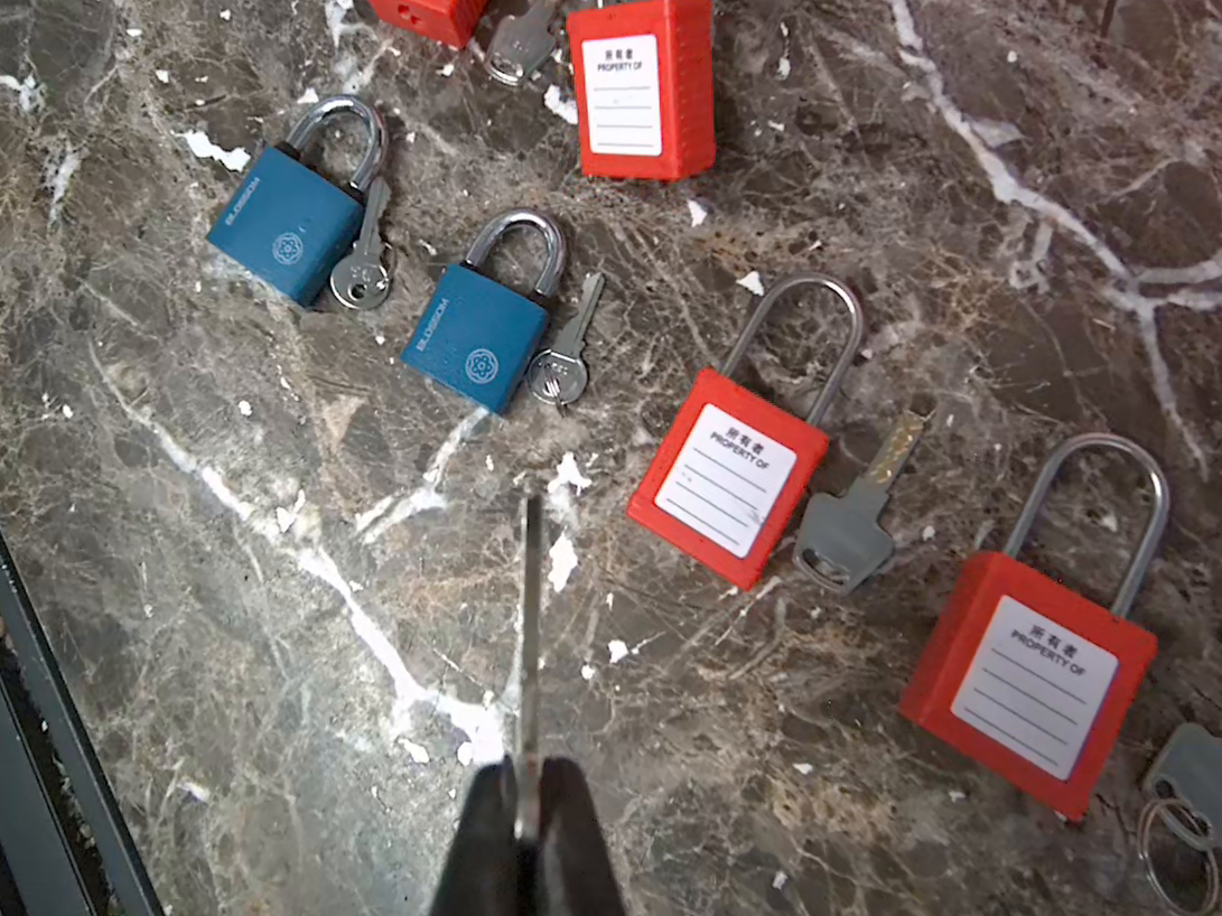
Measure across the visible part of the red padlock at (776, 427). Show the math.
Actual span ≈ 3.9 cm
Opposite edges: (694, 382), (826, 454)
Apparent span = √((826 - 694)² + (454 - 382)²) = 150 px
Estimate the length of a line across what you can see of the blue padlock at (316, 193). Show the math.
Actual span ≈ 4.3 cm
Opposite edges: (259, 156), (359, 222)
Apparent span = √((359 - 259)² + (222 - 156)²) = 120 px
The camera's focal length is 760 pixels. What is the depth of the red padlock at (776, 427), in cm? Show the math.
Depth = focal length × actual span / apparent span = 760 × 3.9 / 150 = 19.8 cm
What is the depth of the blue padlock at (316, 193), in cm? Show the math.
Depth = focal length × actual span / apparent span = 760 × 4.3 / 120 = 27.2 cm
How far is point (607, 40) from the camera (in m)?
0.216
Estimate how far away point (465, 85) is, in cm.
27.3
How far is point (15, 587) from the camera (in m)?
0.268
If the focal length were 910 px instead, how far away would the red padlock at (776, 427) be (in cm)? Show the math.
Depth = focal length × actual span / apparent span = 910 × 3.9 / 150 = 23.7 cm
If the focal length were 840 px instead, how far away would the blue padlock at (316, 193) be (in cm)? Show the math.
Depth = focal length × actual span / apparent span = 840 × 4.3 / 120 = 30.1 cm
